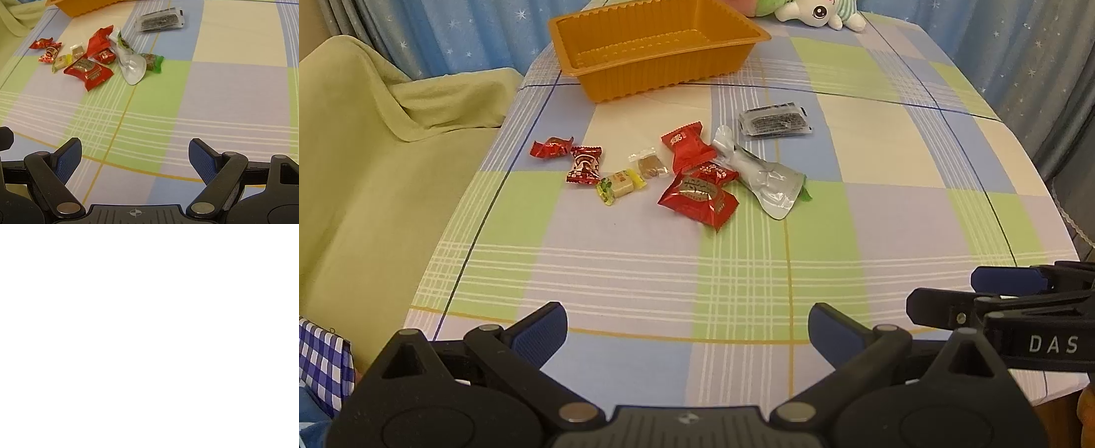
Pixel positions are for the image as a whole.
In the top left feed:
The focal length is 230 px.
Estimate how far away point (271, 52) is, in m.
0.305
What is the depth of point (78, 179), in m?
0.268
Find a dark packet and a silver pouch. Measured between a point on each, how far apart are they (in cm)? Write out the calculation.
Dark packet: at (160, 21), depth: about 38.6 cm
Silver pouch: at (131, 62), depth: about 34.4 cm
Offset in the image plane: about 9.2 cm
Depth offset = 38.6 - 34.4 = 4.2 cm
Straight-line distance = sqrt(offset in the image plane^2 + depth offset^2) = sqrt(9.2^2 + 4.2^2) = 10.1 cm
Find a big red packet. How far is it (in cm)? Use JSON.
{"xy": [89, 72], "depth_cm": 34.5}
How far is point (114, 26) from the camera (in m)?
0.447
